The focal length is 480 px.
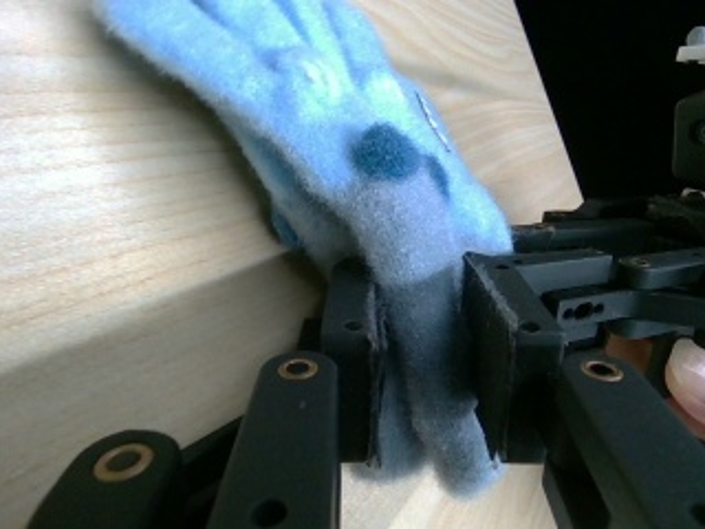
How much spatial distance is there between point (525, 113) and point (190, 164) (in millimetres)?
278

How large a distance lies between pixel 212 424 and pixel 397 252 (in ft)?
0.147

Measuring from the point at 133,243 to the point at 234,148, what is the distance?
0.034 m

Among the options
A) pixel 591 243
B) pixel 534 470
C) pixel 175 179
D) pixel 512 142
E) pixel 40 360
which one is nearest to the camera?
pixel 40 360

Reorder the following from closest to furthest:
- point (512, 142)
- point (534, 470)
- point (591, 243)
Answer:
point (591, 243) < point (534, 470) < point (512, 142)

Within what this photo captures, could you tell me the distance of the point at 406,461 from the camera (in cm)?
9.0

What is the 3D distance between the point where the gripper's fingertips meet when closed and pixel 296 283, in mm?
29

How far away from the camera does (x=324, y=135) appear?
8.2 cm

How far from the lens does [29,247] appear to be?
71mm

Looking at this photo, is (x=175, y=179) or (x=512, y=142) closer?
(x=175, y=179)

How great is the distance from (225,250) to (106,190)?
24mm

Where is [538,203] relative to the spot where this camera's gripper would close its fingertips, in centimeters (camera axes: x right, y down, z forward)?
(9.8, -4.5, 17.3)

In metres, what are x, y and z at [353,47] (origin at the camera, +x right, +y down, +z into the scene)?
(0.000, -0.048, 0.105)

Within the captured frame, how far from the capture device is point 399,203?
82 mm

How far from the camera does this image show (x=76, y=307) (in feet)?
0.242

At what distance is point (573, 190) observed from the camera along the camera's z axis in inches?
14.73

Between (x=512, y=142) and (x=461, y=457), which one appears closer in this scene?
(x=461, y=457)

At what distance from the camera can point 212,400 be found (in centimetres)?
8.7

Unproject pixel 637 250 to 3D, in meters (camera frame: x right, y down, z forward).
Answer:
(0.100, -0.005, 0.161)

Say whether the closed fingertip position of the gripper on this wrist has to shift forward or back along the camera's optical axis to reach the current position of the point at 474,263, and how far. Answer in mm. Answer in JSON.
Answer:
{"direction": "back", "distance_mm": 24}

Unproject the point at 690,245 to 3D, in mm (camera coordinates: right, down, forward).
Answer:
(113, -6, 152)

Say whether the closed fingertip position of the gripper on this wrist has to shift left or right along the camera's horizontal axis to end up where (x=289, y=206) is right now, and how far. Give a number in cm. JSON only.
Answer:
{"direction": "left", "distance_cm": 2.8}

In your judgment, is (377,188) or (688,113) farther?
(688,113)

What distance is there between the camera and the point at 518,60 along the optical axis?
0.341 metres

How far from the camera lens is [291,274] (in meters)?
0.108

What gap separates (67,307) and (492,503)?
137 millimetres

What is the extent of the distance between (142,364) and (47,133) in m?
0.039
